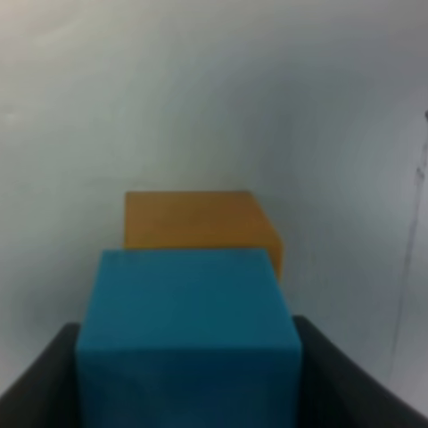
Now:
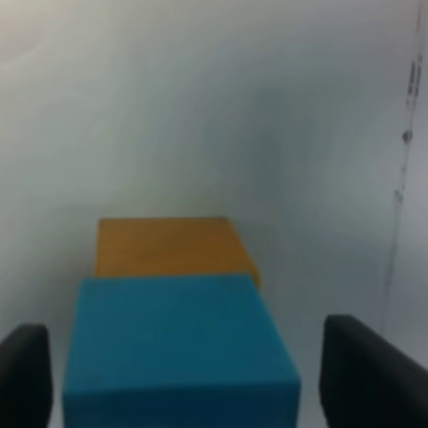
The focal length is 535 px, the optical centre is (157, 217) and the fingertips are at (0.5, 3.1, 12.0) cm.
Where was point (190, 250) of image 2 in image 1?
[215, 222]
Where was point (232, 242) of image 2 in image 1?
[255, 214]
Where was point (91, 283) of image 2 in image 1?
[112, 253]
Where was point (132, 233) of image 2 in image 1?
[158, 206]
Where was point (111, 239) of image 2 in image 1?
[138, 212]
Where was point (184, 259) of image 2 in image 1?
[210, 231]
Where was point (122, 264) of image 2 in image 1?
[151, 235]
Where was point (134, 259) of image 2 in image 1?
[161, 231]
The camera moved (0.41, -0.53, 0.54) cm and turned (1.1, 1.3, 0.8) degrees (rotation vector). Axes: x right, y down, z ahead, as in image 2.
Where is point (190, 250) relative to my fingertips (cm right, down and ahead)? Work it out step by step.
Match in image 1: (215, 222)
Lens distortion: small
With the camera's turn undone = (215, 222) rotated by (-1.1, -1.3, -0.8) degrees = (203, 232)
Shift in y = 232 − 250 = -18 px
Pixels from centre = 232 − 217 = 15 px
Depth = (focal length × move down − pixels from centre × move ahead) / shift = (535 × (-0.53) − 15 × 0.54) / (-18) = (-283.55 − 8.1) / (-18) = -291.65 / (-18) = 16.2 cm
Right of the camera = (x − centre x) × depth / focal length = (190 − 157) × 16.2 / 535 = 1.0 cm
Down from the camera = (y − centre y) × depth / focal length = (250 − 217) × 16.2 / 535 = 1.0 cm
From the fingertips = (right, down, depth) − fingertips = (1.0, 1.0, 16.2) − (0.5, 3.1, 12.0) = (0.5, -2.1, 4.2) cm
Is that point where the fingertips would close? no
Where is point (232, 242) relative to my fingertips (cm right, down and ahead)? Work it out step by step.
Match in image 1: (255, 214)
Lens distortion: small
With the camera's turn undone = (255, 214) rotated by (-1.1, -1.3, -0.8) degrees = (243, 223)
Shift in y = 223 − 242 = -19 px
Pixels from centre = 223 − 217 = 6 px
Depth = (focal length × move down − pixels from centre × move ahead) / shift = (535 × (-0.53) − 6 × 0.54) / (-19) = (-283.55 − 3.24) / (-19) = -286.79 / (-19) = 15.1 cm
Right of the camera = (x − centre x) × depth / focal length = (232 − 157) × 15.1 / 535 = 2.1 cm
Down from the camera = (y − centre y) × depth / focal length = (242 − 217) × 15.1 / 535 = 0.7 cm
From the fingertips = (right, down, depth) − fingertips = (2.1, 0.7, 15.1) − (0.5, 3.1, 12.0) = (1.6, -2.4, 3.1) cm
Is that point where the fingertips would close? no
